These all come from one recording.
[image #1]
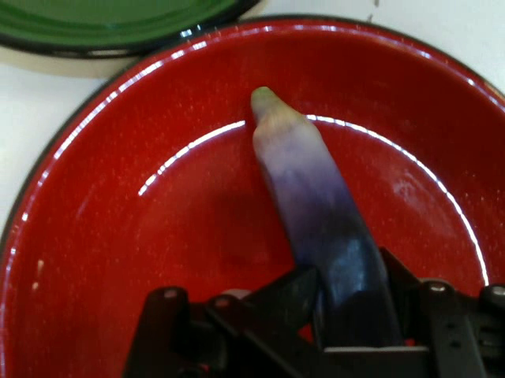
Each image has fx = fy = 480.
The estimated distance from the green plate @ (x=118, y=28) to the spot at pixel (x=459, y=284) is 0.195 meters.
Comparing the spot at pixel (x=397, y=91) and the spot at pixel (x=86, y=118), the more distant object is the spot at pixel (x=397, y=91).
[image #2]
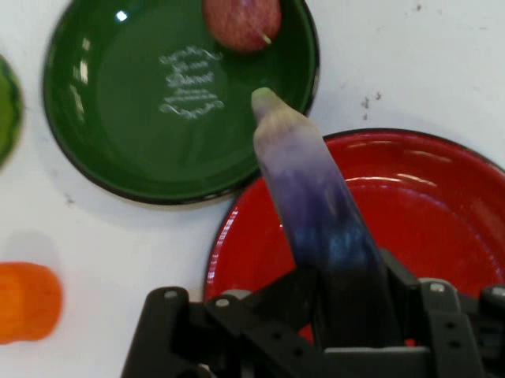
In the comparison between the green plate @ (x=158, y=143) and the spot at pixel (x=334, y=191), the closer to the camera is the spot at pixel (x=334, y=191).
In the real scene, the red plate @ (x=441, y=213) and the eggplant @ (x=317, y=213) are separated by 0.213 meters, point to point.
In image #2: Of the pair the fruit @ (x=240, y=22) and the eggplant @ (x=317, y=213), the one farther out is the fruit.
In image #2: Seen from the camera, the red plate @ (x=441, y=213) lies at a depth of 0.352 meters.
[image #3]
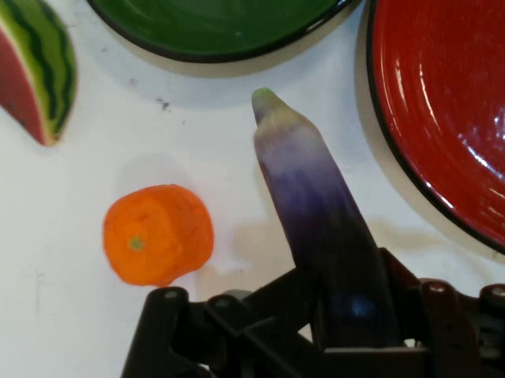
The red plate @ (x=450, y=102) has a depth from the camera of 0.279 meters.
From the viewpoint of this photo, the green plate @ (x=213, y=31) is 0.316 meters away.
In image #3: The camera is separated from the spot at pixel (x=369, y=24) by 0.273 meters.
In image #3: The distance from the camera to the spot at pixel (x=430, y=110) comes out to 0.279 meters.
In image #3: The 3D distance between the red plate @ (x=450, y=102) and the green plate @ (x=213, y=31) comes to 0.155 meters.
